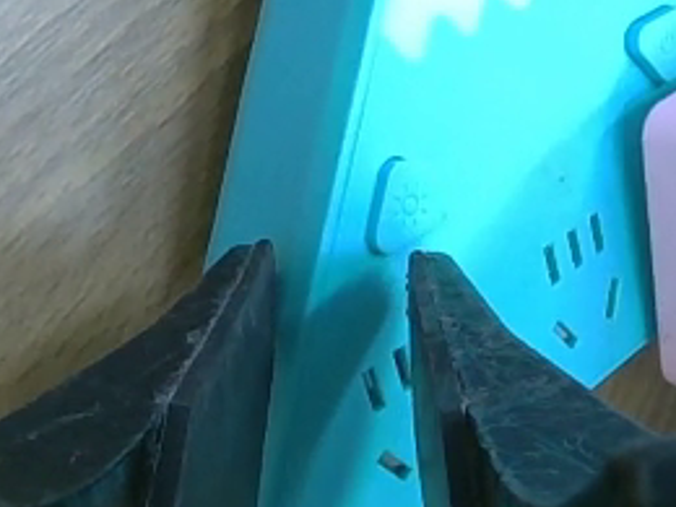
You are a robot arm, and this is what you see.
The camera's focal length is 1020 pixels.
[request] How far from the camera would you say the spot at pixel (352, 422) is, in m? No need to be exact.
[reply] Somewhere near 0.16 m.
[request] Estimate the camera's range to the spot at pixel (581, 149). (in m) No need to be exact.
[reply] Depth: 0.18 m.
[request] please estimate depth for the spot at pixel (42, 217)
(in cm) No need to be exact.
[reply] That's 17 cm.
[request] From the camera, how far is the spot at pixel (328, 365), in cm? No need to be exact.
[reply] About 15 cm.
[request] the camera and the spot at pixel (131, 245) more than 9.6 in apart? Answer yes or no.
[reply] no
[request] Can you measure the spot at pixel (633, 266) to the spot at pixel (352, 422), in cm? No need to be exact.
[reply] Straight line: 7 cm.
